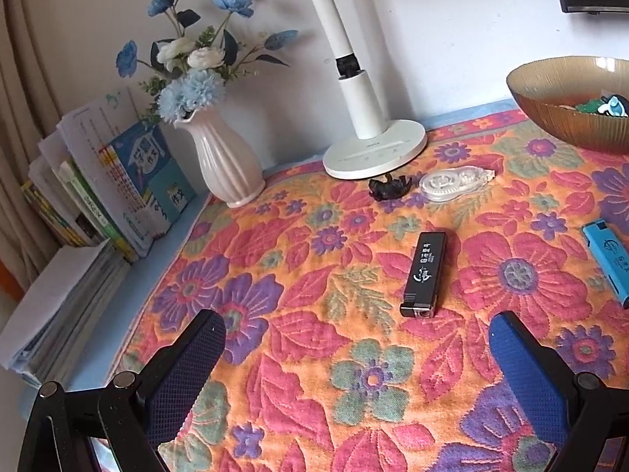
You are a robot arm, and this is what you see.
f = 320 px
If a lamp at the camera lit two equally pale objects, which would get more light, the white desk lamp or the blue lighter near (615, 264)?
=> the blue lighter
If a tool sweeps the white desk lamp leftward in the camera image, does the white desk lamp get closer to the blue lighter near (615, 264)?
=> no
A rangefinder aimed at the white desk lamp accidentally measured the black lighter near (424, 274) instead. Is the resulting reading for the white desk lamp too high or too low?
=> too low
